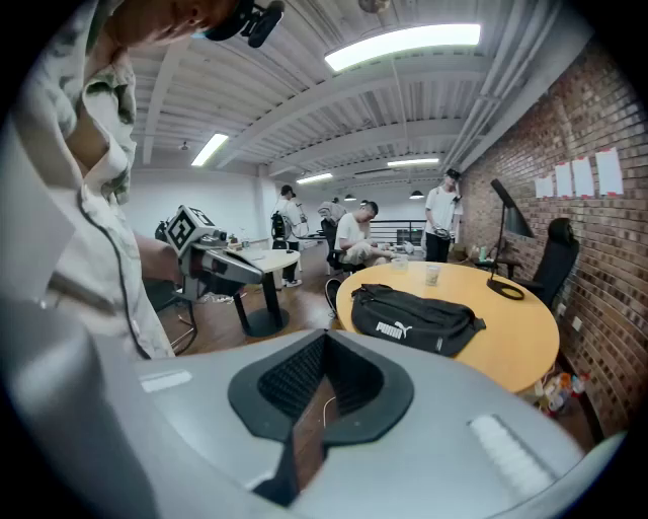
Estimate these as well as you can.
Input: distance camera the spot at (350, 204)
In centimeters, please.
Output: around 558.4 centimeters
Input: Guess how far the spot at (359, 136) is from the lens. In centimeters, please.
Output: around 274.0 centimeters
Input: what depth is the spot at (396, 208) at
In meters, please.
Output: around 4.950 meters
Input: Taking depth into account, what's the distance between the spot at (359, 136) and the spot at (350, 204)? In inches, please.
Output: around 114.8 inches
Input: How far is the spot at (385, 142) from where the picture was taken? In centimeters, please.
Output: around 258.6 centimeters
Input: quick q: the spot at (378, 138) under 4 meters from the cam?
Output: yes
